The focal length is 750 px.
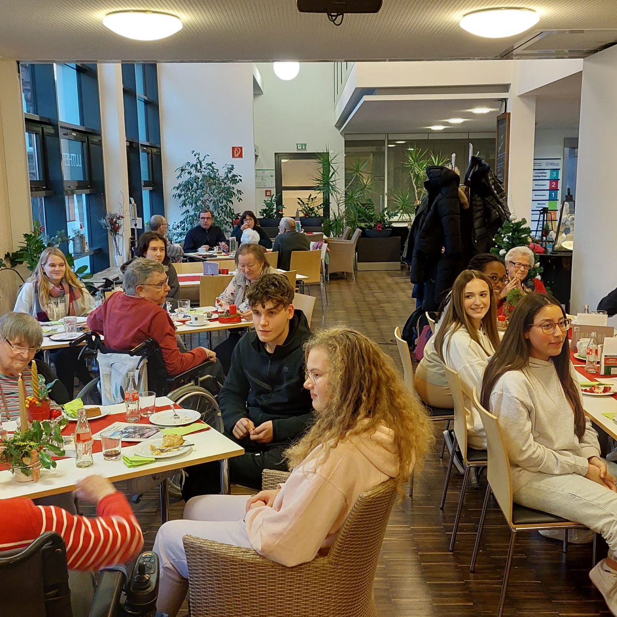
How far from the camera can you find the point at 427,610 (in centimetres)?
322

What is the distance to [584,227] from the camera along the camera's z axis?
7615 mm

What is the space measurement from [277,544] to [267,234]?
13.3 meters

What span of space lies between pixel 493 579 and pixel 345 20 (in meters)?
4.28

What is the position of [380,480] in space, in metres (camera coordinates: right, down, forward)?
(0.22, 0.53, 2.28)

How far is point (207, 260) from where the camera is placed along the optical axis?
10947 mm

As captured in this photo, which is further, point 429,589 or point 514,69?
point 514,69

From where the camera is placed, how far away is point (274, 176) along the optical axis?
19.9 m

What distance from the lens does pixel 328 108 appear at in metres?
19.3

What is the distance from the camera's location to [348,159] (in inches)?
799

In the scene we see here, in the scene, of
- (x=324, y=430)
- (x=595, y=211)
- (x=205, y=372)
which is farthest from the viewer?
(x=595, y=211)

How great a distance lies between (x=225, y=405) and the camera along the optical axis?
372 cm

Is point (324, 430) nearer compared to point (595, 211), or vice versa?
point (324, 430)

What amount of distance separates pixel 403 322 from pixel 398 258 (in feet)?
21.2

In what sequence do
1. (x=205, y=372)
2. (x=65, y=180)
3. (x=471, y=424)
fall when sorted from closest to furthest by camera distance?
1. (x=471, y=424)
2. (x=205, y=372)
3. (x=65, y=180)

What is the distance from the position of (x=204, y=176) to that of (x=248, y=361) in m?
11.1

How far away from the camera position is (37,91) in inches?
357

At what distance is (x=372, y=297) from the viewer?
40.1ft

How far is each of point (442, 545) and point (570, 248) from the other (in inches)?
263

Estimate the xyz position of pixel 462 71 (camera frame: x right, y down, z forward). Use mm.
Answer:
(2256, -3475, 11073)

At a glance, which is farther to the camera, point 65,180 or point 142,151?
point 142,151

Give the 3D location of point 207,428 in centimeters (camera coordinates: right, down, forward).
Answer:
(-42, 51, 316)

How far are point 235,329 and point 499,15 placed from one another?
3.20 meters
